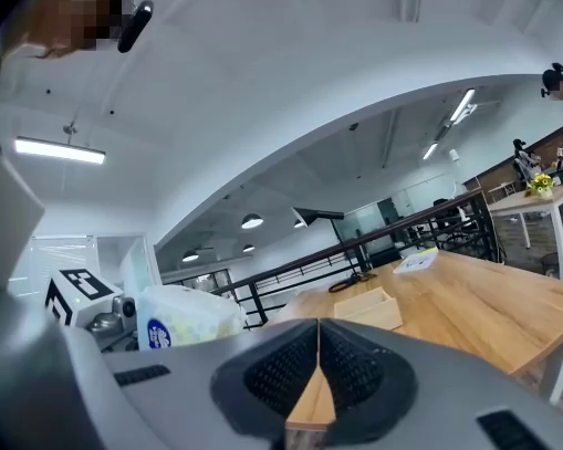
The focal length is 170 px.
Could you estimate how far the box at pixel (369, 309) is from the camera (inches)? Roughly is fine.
Looks like 13 in.

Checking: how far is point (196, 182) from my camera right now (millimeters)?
It's 2388 mm away.

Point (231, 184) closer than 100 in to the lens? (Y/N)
Y

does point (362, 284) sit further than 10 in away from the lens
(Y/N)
Y

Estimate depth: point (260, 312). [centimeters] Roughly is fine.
182 cm or so.

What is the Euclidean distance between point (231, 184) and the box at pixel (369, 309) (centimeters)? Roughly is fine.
Estimated: 205 cm.

